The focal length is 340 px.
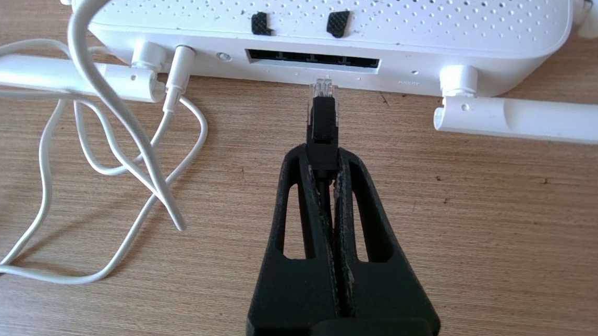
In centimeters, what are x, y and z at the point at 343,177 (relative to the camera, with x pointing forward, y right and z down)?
(10.9, 1.4, 0.3)

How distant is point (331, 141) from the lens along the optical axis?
11.9 cm

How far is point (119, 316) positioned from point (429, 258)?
0.140 metres

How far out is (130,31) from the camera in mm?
139

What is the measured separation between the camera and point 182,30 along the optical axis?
137mm

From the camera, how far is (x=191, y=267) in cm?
15.5

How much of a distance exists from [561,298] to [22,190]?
0.855 feet

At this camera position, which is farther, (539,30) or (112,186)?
(112,186)

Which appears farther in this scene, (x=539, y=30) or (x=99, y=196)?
(x=99, y=196)

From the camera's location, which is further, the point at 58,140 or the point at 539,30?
the point at 58,140

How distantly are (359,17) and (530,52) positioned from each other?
0.062m

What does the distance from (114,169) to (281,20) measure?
0.111 m

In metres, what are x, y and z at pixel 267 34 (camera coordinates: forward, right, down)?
(0.131, -0.012, -0.052)

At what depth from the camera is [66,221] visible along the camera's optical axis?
6.62 inches

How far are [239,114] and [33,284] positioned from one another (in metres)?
0.131

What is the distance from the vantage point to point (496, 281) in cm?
13.9

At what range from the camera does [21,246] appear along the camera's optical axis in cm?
16.5

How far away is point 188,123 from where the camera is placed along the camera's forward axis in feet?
0.571

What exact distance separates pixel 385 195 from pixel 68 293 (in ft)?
0.516

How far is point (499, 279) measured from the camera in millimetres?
139

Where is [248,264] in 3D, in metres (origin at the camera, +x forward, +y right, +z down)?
(0.151, -0.023, 0.044)
